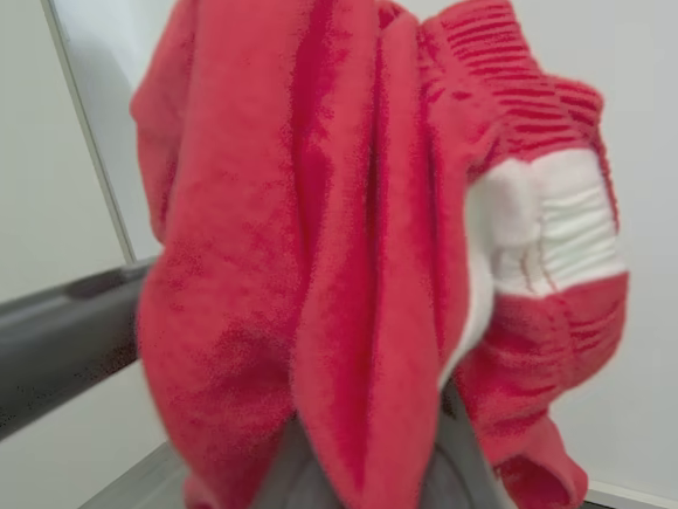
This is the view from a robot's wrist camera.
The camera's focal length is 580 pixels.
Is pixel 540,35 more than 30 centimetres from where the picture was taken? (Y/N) Y
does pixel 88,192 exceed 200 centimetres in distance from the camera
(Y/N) N
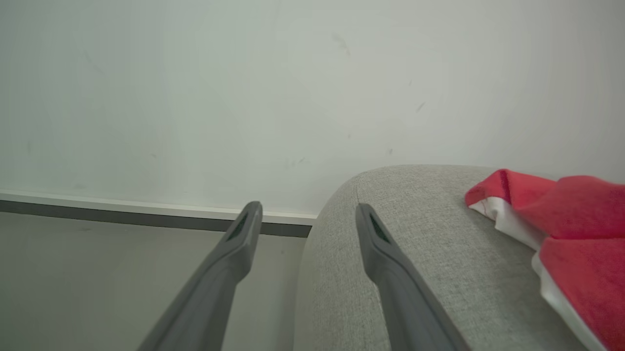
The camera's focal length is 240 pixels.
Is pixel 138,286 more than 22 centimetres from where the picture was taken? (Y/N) Y
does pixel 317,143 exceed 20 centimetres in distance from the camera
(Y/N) Y
